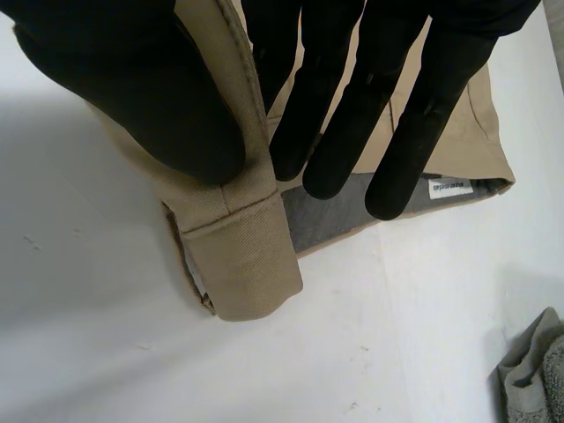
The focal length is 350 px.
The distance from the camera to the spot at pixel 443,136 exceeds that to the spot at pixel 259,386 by 99 mm.
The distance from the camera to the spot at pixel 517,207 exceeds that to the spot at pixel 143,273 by 237 mm.
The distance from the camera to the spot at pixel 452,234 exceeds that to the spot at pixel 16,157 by 170 mm.
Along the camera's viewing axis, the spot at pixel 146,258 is 157 mm out.
